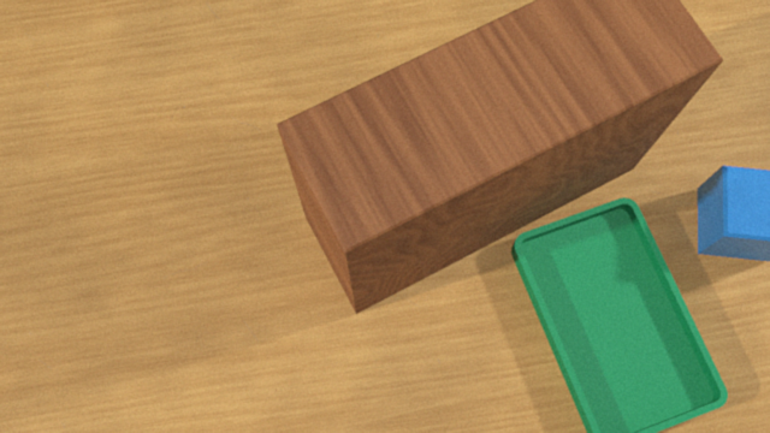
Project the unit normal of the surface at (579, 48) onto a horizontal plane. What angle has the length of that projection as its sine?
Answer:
0°
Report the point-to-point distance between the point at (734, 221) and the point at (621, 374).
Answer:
8 cm
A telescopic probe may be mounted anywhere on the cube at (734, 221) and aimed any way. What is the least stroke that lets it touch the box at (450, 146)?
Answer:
3 cm
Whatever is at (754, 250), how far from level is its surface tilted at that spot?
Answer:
90°
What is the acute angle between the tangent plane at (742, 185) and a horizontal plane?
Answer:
0°
